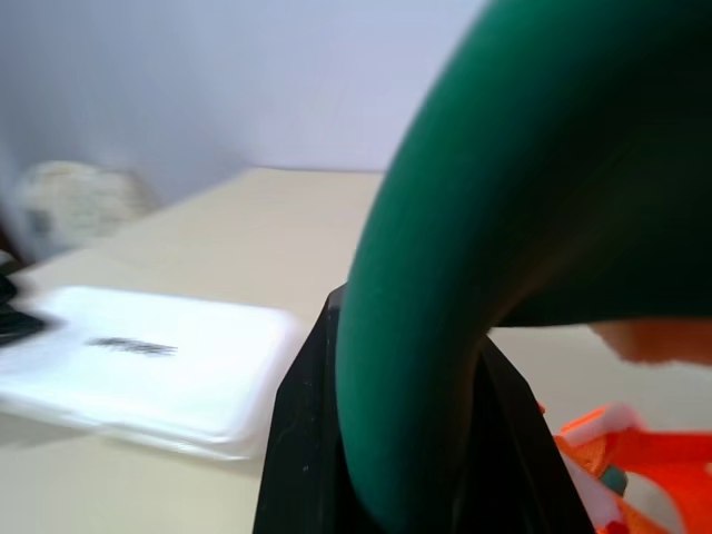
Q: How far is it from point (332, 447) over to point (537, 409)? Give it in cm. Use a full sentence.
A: Measured in 3D, the distance from point (332, 447) to point (537, 409) is 3 cm.
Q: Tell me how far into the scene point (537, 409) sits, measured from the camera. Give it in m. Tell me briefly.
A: Looking through the camera, point (537, 409) is about 0.07 m away.
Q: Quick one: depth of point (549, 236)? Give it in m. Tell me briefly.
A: Point (549, 236) appears at a camera distance of 0.06 m.
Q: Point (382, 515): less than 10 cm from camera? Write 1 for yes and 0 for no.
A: 1
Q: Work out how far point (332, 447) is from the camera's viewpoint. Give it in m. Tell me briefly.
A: In camera coordinates, point (332, 447) has a depth of 0.06 m.
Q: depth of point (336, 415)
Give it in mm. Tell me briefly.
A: The camera is separated from point (336, 415) by 60 mm.
